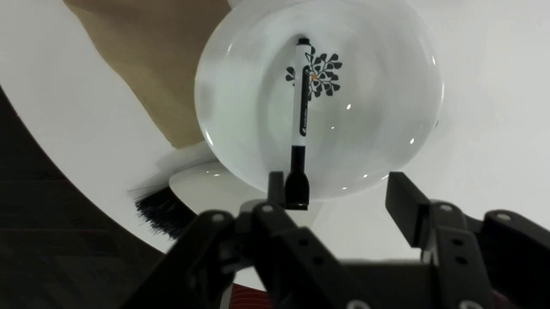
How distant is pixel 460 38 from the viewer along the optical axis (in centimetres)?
21.5

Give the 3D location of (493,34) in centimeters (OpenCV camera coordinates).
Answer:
(14.5, -8.2, 21.3)

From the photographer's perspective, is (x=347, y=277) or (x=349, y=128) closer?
(x=347, y=277)

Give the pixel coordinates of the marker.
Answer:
(300, 103)

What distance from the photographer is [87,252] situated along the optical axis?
1.625 m

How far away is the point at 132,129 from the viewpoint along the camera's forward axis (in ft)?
0.903

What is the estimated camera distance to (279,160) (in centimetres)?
23.3

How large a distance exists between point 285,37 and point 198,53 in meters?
0.066

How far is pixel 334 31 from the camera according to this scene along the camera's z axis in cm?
21.3

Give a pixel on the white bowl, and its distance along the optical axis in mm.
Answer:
[377,112], 232 mm

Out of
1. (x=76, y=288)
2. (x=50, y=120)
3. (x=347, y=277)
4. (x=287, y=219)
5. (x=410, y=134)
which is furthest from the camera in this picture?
(x=76, y=288)

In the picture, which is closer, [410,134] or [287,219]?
[287,219]

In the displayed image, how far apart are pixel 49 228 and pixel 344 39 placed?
180.4 cm

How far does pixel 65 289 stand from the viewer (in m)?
1.847

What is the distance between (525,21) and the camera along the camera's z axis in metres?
0.206

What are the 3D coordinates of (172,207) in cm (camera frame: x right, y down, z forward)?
(-10.6, 5.2, 31.7)

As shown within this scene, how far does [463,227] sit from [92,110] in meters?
0.278

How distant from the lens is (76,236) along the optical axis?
61.03 inches

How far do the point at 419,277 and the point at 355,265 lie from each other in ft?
0.058
